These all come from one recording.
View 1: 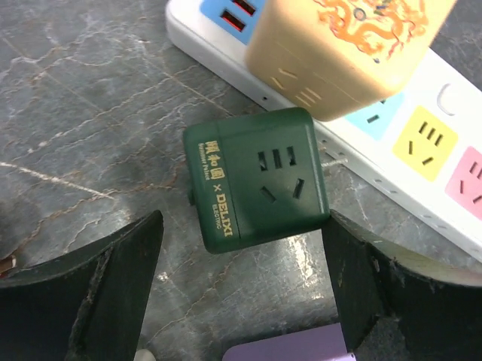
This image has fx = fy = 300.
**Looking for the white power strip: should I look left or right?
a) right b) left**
a) right

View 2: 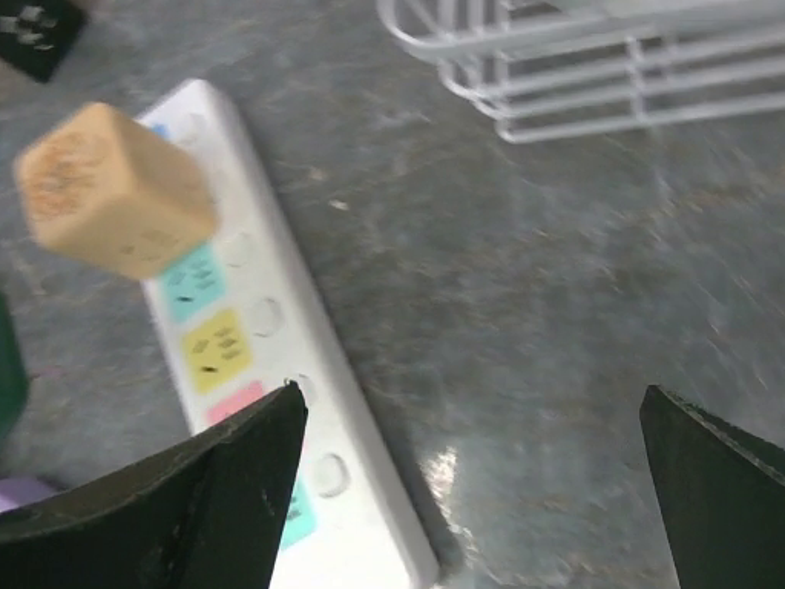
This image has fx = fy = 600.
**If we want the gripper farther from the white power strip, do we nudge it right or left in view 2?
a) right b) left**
a) right

